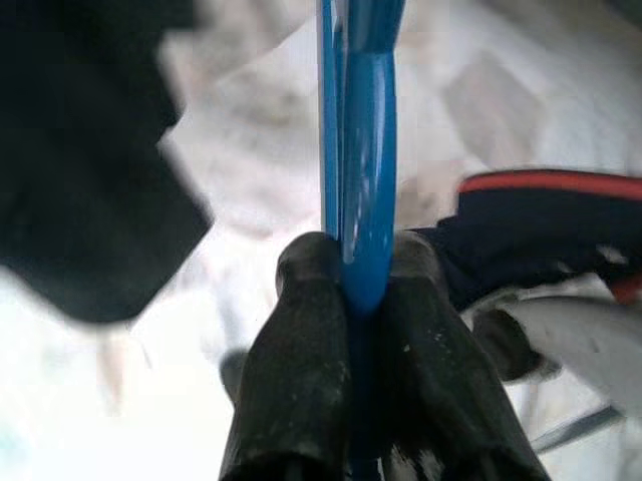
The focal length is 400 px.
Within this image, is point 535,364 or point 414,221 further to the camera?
point 414,221

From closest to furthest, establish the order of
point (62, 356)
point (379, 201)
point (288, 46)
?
point (379, 201), point (62, 356), point (288, 46)

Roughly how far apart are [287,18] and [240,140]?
29.1 centimetres

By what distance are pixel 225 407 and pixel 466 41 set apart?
0.869m

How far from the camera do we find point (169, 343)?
628 mm

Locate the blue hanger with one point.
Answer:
[364,150]

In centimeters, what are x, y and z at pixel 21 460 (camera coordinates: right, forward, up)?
(-43.1, 56.2, -31.1)

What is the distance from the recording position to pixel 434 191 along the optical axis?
0.806 metres

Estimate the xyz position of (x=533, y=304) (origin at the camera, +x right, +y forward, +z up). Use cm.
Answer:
(19.4, 37.0, -5.8)

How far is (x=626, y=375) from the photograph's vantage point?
0.280m

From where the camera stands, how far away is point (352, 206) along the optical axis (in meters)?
0.066

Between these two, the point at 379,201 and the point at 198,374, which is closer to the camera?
the point at 379,201

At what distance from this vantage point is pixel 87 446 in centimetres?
58.2

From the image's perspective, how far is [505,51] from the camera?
87.5cm

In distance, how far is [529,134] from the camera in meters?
0.864

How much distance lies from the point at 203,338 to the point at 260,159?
321mm

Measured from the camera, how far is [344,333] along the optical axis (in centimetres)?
6.1
